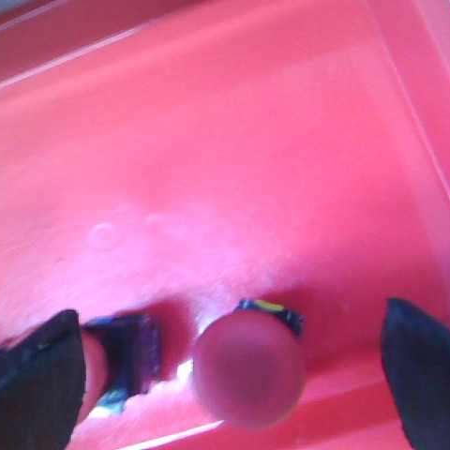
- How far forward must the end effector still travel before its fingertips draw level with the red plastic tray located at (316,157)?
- 130mm.
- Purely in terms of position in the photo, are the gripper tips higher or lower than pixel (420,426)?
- Higher.
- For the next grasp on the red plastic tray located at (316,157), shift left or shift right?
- Right.
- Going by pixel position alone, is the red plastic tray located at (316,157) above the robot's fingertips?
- Yes.
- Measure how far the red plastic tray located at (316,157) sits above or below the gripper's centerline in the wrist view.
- 16mm up.
